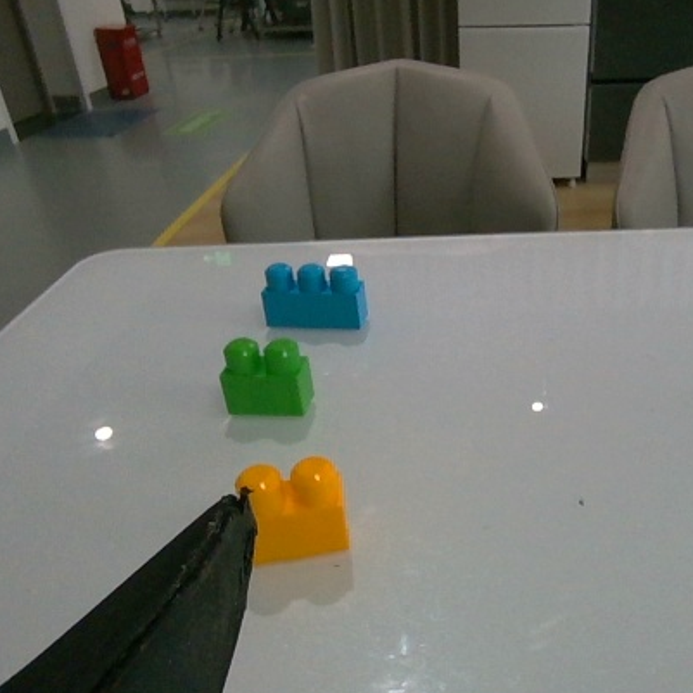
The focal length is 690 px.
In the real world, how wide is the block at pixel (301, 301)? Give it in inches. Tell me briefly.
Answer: About 2.4 inches.
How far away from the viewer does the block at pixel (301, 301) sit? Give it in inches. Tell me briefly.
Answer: Approximately 26.2 inches.
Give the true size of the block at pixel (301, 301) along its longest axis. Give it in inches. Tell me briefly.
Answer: It's 4.0 inches long.
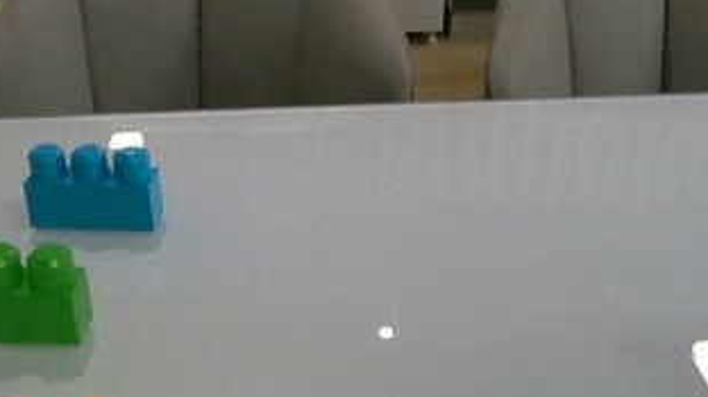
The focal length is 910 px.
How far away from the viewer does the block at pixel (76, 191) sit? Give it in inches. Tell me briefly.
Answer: Approximately 26.2 inches.
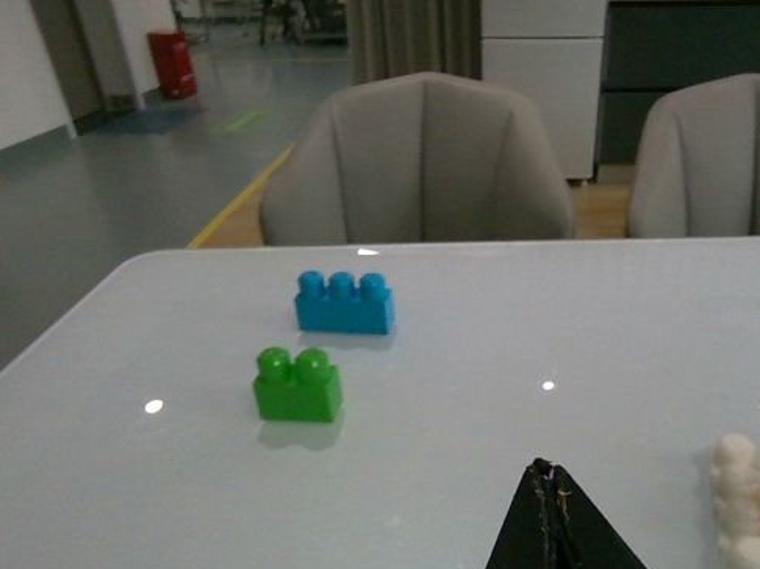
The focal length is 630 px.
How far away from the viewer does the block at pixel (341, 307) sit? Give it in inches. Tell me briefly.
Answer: Approximately 24.8 inches.
